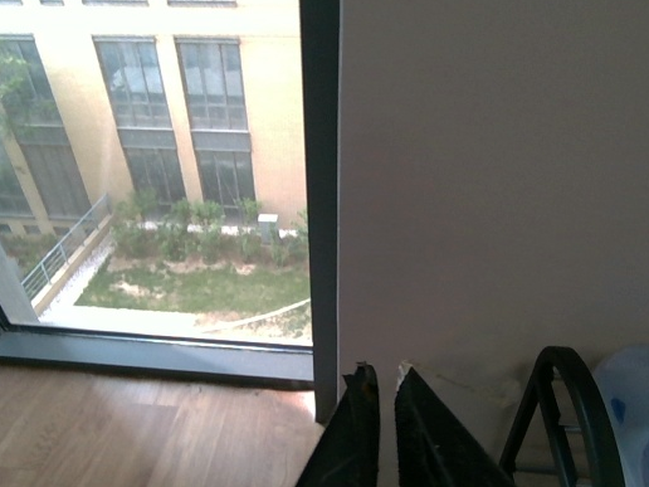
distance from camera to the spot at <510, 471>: 51.1 centimetres
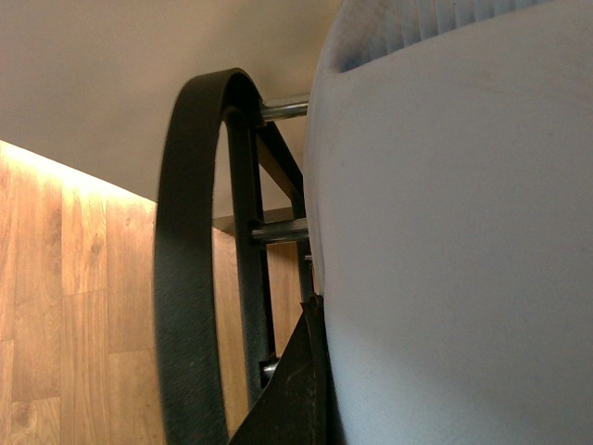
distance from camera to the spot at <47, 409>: 65.0 centimetres
